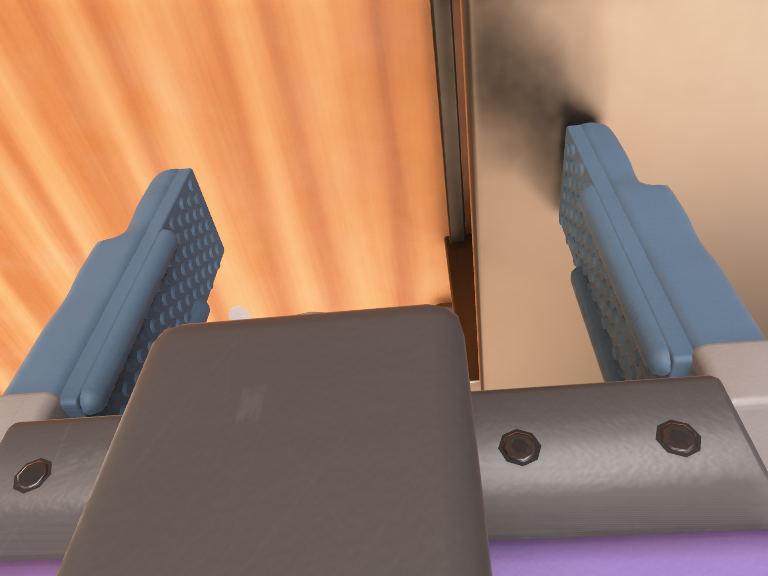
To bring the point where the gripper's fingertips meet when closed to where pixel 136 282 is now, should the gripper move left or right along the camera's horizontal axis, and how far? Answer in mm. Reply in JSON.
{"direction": "left", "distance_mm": 49}

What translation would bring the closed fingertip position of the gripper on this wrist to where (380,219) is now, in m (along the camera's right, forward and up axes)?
(-0.002, 0.271, 0.025)

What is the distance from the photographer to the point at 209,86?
0.360 metres

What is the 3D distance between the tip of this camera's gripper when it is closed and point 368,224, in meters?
0.275

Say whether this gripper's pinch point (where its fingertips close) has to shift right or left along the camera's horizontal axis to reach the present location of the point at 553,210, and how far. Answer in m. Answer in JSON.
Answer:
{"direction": "right", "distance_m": 0.048}

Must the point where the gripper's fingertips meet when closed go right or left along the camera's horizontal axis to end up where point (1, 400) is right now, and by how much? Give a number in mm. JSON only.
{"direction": "left", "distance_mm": 62}

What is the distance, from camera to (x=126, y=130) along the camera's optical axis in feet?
1.247

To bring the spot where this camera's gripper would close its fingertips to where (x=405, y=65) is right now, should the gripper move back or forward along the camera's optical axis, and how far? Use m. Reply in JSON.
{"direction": "forward", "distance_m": 0.195}

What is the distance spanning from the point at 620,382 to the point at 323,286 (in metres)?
0.406

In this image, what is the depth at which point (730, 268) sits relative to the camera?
17.5 centimetres

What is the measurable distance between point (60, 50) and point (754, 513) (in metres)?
0.402

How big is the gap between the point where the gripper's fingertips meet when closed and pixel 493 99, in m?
0.037

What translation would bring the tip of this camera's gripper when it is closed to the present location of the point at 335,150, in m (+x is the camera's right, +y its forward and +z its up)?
(-0.031, 0.233, 0.066)

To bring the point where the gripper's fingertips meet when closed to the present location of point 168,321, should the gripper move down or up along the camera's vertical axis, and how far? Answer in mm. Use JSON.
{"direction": "down", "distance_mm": 33}

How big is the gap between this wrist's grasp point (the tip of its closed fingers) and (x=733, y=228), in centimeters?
10.1

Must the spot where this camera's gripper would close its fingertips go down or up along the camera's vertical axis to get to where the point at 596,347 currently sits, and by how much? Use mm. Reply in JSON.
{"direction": "down", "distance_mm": 38}

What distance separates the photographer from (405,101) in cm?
36.7

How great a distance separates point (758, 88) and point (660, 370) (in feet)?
0.295

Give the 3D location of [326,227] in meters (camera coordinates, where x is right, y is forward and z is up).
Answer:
(-0.043, 0.432, 0.045)

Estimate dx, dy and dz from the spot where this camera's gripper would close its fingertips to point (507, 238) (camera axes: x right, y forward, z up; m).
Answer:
(0.036, 0.011, -0.011)
